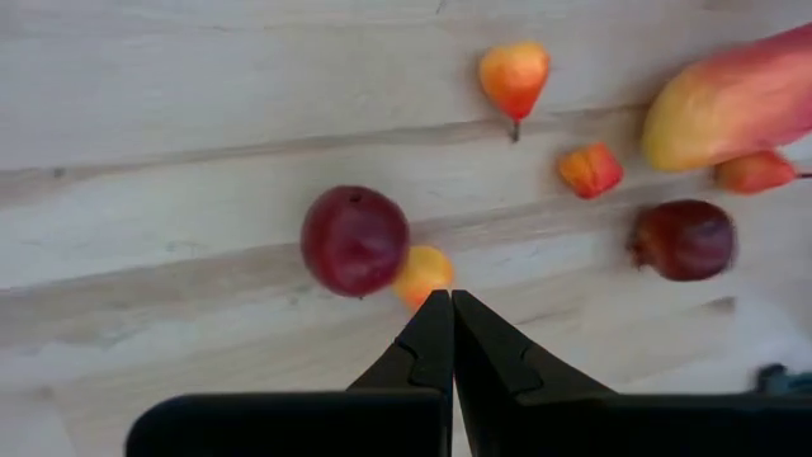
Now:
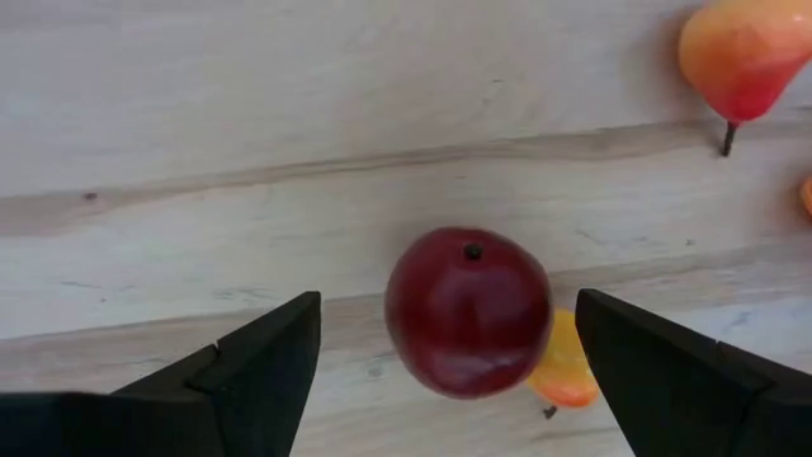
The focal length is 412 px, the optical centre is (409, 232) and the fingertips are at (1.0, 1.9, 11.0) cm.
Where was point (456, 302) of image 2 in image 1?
[347, 228]
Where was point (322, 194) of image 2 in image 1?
[245, 170]
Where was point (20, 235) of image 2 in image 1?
out of view
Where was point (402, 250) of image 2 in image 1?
[309, 204]
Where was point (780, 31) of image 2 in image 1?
[525, 69]
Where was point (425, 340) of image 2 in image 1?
[329, 257]
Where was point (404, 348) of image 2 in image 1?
[315, 268]
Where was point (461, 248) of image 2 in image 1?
[348, 195]
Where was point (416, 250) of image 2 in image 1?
[317, 201]
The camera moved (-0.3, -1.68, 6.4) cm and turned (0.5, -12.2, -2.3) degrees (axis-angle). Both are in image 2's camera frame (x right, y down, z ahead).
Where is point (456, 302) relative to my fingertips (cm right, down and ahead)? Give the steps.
Match in image 1: (347, 228)
Lens distortion: small
Corrected for the turn = (347, 228) rotated by (-0.5, 12.2, 2.3) degrees = (435, 231)
Disparity in y = 231 − 302 = -71 px
Pixels from centre = 231 − 232 = -1 px
Depth = (focal length × move down − pixels from centre × move ahead) ÷ disparity = (412 × (-1.68) − (-1) × 6.4) ÷ (-71) = (-692.16 − (-6.4)) ÷ (-71) = -685.76 ÷ (-71) = 9.7 cm
Right of the camera = (x − centre x) × depth ÷ focal length = (456 − 409) × 9.7 ÷ 412 = 1.1 cm
Down from the camera = (y − centre y) × depth ÷ focal length = (302 − 232) × 9.7 ÷ 412 = 1.6 cm
Offset = (right, down, depth) − fingertips = (1.1, 1.6, 9.7) − (1.0, 1.9, 11.0) = (0.1, -0.3, -1.3) cm
Would closing now pinch that exact spot? yes
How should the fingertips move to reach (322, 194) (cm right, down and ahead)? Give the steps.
Match in image 1: (245, 170)
Lens distortion: small, but the shift is too small to rely on once the turn is undone
Depth by eye ≈ 13.8 cm
Right of the camera = (x − centre x) × depth ÷ focal length = (322 − 409) × 13.8 ÷ 412 = -2.9 cm
Down from the camera = (y − centre y) × depth ÷ focal length = (194 − 232) × 13.8 ÷ 412 = -1.3 cm
Offset = (right, down, depth) − fingertips = (-2.9, -1.3, 13.8) − (1.0, 1.9, 11.0) = (-3.9, -3.2, 2.8) cm
Would closing now pinch that exact spot? no
